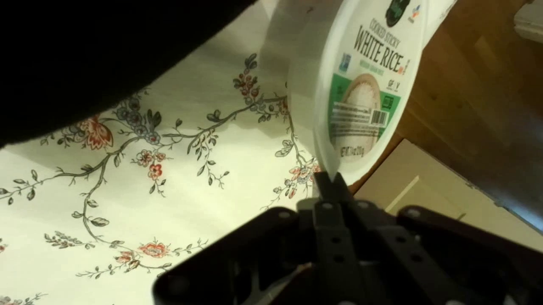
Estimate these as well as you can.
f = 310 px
Input: Okay, the point at (252, 22) versus the point at (263, 183): which one's closer to the camera? Answer in a sentence.
Output: The point at (252, 22) is closer to the camera.
Input: Distance from camera: which is greater, the point at (397, 140) or the point at (15, 150)? Answer in a sentence.
Output: The farther one is the point at (397, 140).
Input: Which is farther out, the point at (362, 182) or the point at (213, 207)? Answer in a sentence.
Output: It would be the point at (362, 182).
